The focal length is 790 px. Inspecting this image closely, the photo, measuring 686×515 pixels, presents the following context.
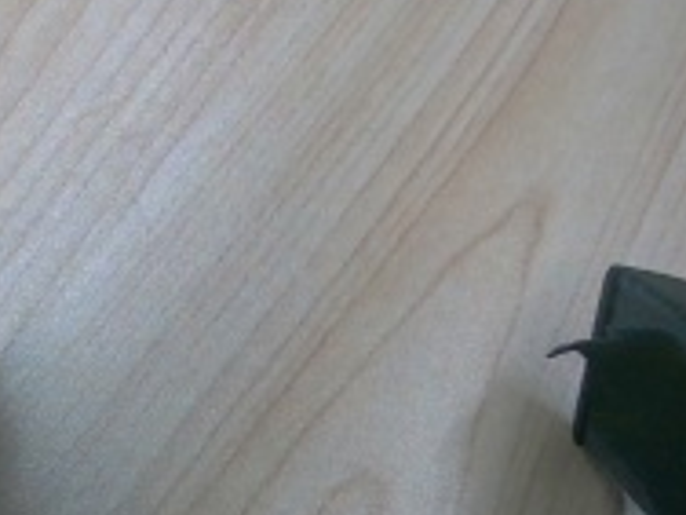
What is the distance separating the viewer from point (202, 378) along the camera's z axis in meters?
0.101

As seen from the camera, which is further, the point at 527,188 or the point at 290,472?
the point at 527,188

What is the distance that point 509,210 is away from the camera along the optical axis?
0.121 metres

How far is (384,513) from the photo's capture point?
96 millimetres

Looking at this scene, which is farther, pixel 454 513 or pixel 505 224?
pixel 505 224

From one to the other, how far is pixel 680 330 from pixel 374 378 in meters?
0.040

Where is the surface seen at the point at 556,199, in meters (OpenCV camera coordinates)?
(0.030, -0.008, 0.123)

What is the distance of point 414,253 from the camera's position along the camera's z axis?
11.5 centimetres

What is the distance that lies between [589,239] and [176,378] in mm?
62

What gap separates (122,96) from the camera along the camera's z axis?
0.121m

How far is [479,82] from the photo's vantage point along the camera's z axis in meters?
0.132

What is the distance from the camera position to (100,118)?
0.118 metres

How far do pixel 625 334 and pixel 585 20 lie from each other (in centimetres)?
7.7

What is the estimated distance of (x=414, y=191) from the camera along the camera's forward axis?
0.395 ft

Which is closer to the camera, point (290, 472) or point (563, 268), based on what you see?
point (290, 472)

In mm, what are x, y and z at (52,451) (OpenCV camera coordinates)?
(-36, 24, 93)

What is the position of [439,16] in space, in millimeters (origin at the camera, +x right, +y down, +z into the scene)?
(15, -39, 138)

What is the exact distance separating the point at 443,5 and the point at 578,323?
0.059 m

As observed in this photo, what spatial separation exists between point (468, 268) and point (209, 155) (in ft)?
0.134

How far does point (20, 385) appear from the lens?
0.315 feet

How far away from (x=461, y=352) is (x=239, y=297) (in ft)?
0.100
